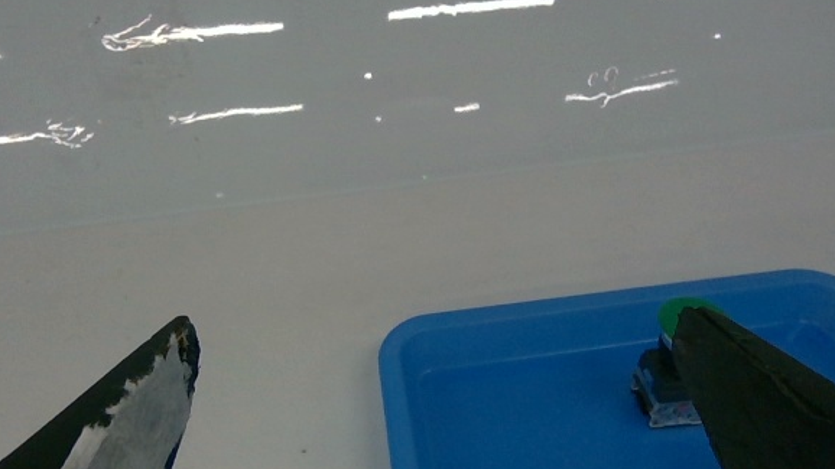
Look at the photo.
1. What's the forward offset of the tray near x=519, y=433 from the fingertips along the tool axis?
To be level with the tray near x=519, y=433, the gripper must still advance 15.2 centimeters.
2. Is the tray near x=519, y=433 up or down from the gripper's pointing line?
To aim directly at the tray near x=519, y=433, the end effector must shift, in its own frame, down.
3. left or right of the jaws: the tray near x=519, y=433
Horizontally, the tray near x=519, y=433 is offset from the gripper to the right.
